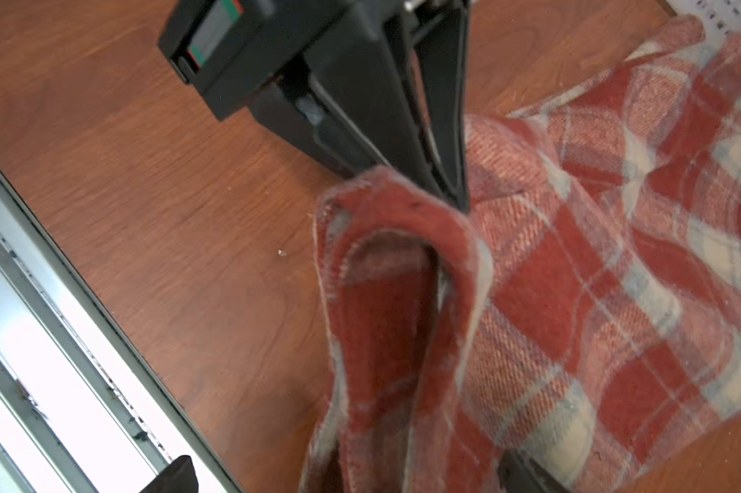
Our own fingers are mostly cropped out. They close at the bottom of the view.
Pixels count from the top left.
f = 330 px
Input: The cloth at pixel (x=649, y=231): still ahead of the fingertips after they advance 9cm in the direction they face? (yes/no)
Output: Yes
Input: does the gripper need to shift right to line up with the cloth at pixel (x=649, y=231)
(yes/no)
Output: Yes
